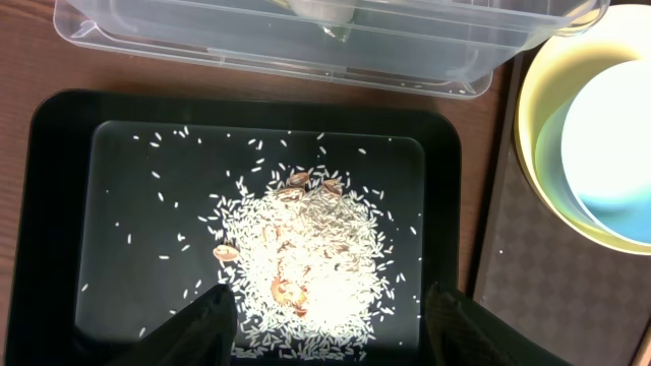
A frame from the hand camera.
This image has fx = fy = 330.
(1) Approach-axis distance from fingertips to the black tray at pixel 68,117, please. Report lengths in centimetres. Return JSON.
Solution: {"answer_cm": 14.2}
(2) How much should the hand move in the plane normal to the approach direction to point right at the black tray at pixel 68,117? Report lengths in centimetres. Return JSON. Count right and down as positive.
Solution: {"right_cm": -17.1, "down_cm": -1.6}
